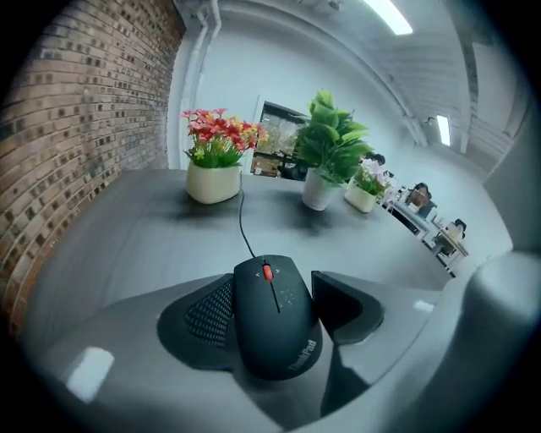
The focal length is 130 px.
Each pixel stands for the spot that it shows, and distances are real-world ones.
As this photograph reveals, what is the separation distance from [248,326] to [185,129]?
6.739 ft

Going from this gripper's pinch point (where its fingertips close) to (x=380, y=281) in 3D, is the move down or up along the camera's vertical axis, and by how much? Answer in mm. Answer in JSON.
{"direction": "down", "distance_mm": 87}

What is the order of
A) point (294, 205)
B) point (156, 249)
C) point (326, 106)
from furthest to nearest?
point (294, 205) > point (326, 106) > point (156, 249)

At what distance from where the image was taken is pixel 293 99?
1.639 meters

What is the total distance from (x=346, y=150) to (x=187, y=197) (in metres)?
0.414

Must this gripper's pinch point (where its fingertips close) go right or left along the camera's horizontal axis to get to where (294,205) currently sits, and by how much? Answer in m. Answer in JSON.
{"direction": "right", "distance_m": 0.058}

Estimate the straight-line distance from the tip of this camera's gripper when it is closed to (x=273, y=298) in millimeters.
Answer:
35

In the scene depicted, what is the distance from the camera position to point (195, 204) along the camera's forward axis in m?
0.261

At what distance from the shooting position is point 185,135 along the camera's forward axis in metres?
1.358

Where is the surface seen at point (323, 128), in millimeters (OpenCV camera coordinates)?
(116, -195, 246)

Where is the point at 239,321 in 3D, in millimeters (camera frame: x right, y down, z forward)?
(-21, 71, 68)

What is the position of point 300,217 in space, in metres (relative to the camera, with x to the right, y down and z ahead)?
(0.073, 0.009, 0.321)

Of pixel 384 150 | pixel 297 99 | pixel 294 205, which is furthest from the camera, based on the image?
pixel 384 150

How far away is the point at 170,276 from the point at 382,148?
14.704 ft

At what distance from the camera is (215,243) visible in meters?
0.197

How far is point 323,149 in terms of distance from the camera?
30.0 centimetres

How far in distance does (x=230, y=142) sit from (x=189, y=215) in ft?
0.523

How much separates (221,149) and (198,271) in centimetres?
20.5

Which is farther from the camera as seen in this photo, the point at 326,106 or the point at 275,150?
the point at 275,150

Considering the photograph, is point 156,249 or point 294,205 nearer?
point 156,249

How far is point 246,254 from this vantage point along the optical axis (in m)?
0.197

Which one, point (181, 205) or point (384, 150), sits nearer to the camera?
point (181, 205)

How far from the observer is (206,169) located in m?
0.234

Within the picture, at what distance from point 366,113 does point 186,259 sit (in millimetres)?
3632

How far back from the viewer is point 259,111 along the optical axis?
1.629 metres

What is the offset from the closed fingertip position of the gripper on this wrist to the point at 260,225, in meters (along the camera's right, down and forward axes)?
(-0.031, -0.030, 0.152)

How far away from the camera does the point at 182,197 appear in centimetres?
26.6
